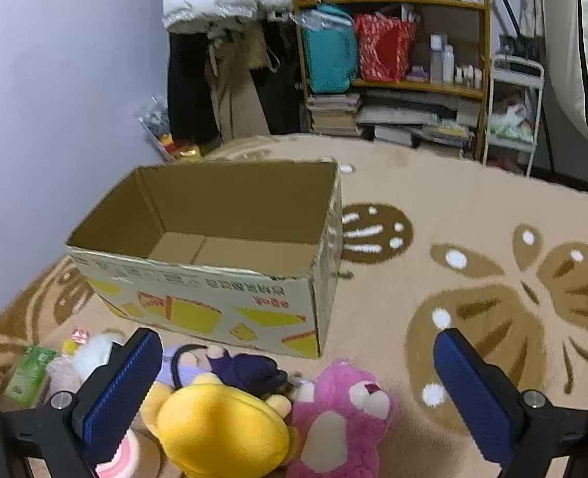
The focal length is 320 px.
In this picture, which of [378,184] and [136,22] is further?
[136,22]

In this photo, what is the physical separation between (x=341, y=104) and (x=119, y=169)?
93.2cm

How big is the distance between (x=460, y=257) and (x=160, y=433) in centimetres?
33.8

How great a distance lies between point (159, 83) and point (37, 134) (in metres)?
0.585

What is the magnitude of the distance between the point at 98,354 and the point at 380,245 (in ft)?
1.032

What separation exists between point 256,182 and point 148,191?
14.8 centimetres

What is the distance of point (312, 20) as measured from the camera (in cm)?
93.7

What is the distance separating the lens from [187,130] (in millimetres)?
1153

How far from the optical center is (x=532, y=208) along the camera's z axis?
386 mm

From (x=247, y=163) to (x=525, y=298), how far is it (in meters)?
0.323

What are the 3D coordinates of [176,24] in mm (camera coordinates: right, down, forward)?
(-355, -640, 760)

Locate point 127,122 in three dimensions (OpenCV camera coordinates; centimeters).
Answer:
(-68.9, -48.1, 114.4)

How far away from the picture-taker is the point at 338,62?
1.011 metres

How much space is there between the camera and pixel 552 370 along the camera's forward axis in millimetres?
204

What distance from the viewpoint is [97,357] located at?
0.744ft

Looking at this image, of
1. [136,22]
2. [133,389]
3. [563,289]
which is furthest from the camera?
[136,22]

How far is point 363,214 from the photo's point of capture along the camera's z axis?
409 mm

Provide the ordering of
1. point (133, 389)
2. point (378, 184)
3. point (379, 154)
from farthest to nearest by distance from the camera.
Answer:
1. point (379, 154)
2. point (378, 184)
3. point (133, 389)

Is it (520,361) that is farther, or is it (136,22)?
(136,22)

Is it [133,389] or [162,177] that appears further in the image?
[162,177]

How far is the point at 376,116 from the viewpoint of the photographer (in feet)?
3.717

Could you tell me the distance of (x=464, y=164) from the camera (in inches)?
19.93

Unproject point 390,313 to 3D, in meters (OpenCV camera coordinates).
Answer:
(0.092, 0.071, 0.292)
